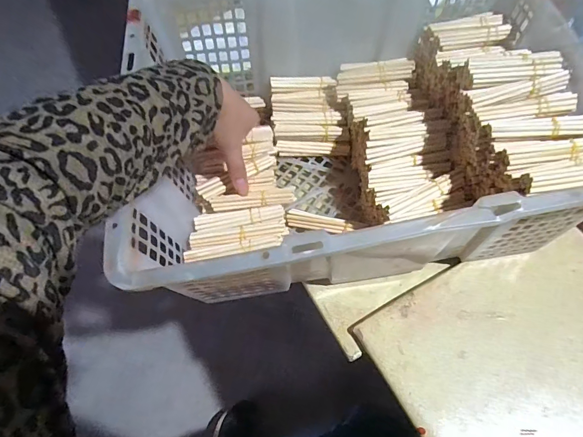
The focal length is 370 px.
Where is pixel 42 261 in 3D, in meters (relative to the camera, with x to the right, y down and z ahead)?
(-0.136, 0.025, 0.216)

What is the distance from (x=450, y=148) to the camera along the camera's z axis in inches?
17.44

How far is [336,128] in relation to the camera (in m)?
0.507

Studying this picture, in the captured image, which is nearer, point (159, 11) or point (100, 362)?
point (159, 11)

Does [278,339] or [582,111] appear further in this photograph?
[278,339]

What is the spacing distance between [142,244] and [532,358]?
420 millimetres

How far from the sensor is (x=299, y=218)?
1.558ft

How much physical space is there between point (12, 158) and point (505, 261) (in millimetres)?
479

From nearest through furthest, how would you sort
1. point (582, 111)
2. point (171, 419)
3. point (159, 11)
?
point (582, 111)
point (159, 11)
point (171, 419)

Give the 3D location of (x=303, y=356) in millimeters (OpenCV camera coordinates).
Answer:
(38, 400, 1048)

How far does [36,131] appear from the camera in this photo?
0.240 metres

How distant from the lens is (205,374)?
3.673 feet

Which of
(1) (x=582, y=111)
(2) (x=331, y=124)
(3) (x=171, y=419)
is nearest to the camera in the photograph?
(1) (x=582, y=111)

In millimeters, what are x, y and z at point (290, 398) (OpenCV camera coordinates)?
(1, 505, 1010)

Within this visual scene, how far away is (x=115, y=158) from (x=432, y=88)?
1.253ft

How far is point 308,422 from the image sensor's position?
96.4 centimetres

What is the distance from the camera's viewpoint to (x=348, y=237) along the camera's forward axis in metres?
0.293

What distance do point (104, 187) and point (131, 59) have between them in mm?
197

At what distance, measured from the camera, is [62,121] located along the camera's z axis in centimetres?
25.2

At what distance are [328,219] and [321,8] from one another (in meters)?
0.269

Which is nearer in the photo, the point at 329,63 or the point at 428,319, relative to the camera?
the point at 428,319

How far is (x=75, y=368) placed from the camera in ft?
3.843

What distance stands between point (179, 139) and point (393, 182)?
23.6 centimetres
